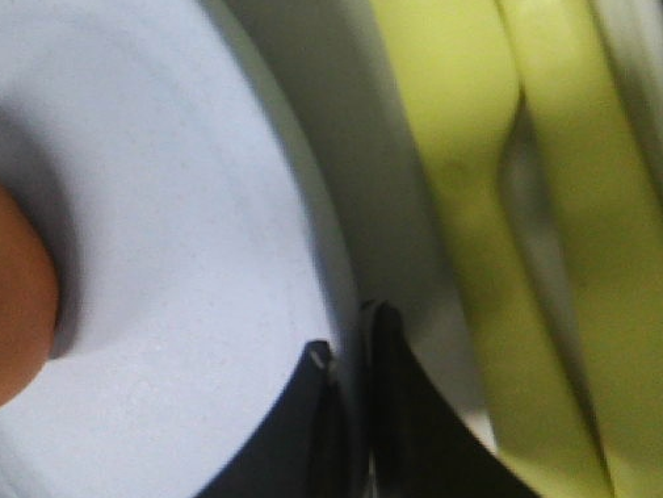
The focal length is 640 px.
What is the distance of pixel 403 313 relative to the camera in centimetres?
12.7

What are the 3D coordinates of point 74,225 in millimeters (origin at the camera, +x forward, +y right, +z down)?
(167, -66, -6)

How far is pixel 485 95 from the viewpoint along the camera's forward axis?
0.335 feet

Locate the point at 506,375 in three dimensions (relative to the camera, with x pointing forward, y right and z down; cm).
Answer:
(11.1, 3.0, 2.1)

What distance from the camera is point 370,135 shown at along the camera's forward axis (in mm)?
121

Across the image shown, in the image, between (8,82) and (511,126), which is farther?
(8,82)

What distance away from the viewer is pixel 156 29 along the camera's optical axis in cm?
13.1

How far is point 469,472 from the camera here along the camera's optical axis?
0.074 m

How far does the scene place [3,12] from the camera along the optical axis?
0.154 m

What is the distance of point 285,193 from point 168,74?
36 millimetres

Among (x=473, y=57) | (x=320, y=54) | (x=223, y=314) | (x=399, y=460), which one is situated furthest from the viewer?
(x=223, y=314)

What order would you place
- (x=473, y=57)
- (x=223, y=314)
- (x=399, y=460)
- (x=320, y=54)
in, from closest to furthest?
(x=399, y=460), (x=473, y=57), (x=320, y=54), (x=223, y=314)

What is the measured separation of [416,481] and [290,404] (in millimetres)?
24

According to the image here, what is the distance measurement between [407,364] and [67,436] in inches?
5.20

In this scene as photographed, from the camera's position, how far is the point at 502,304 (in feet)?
0.357

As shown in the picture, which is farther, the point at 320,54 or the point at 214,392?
the point at 214,392

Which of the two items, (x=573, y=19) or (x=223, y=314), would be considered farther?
(x=223, y=314)

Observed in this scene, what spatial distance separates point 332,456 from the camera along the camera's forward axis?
0.079 m

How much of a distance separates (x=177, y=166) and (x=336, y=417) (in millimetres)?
75

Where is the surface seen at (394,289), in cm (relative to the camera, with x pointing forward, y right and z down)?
(12.7, 1.2, 0.8)

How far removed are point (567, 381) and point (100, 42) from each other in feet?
0.383

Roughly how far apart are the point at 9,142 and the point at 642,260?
154mm

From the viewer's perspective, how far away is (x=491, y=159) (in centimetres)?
10.5
